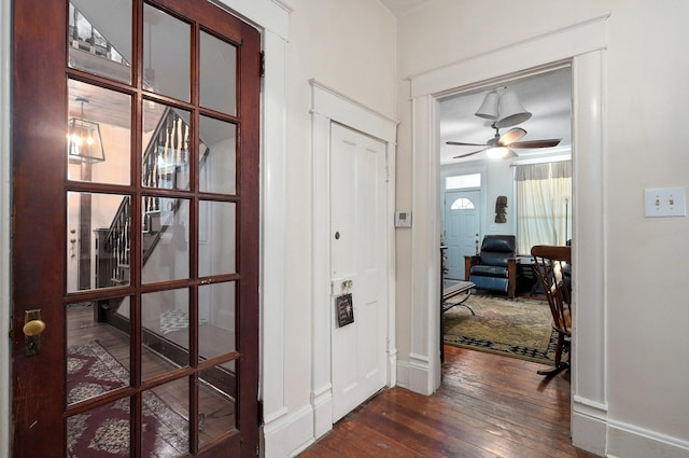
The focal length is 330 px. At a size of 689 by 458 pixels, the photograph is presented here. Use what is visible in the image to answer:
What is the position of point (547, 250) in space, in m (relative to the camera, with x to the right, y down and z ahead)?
(1.64, 0.17, 2.63)

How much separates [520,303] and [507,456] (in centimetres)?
404

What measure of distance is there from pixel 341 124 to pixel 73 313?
1656 mm

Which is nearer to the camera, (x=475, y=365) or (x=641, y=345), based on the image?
(x=641, y=345)

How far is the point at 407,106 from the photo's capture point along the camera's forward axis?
2572mm

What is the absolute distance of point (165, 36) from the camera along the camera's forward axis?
1.33m

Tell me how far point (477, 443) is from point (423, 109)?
2223 millimetres

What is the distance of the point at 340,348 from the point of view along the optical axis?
6.86 ft

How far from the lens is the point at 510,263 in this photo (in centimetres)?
568

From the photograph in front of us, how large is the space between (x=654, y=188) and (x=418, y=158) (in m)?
1.36

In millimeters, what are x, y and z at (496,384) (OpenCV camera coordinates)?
(1200, 1221, 2568)

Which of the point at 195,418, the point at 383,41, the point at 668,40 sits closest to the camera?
the point at 195,418

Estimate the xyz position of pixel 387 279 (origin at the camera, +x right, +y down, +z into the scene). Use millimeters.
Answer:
(331, 394, 2537)

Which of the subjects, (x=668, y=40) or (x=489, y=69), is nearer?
(x=668, y=40)

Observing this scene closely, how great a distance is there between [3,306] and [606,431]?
106 inches

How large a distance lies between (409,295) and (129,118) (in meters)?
2.07

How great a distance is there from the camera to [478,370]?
2.82 metres

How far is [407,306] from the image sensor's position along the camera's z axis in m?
2.54

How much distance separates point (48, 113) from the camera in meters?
1.02

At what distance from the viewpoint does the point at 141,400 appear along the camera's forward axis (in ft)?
4.04

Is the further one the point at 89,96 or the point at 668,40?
the point at 668,40

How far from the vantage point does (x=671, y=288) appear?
1664 mm

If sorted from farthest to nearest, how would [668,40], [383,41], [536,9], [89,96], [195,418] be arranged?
[383,41], [536,9], [668,40], [195,418], [89,96]
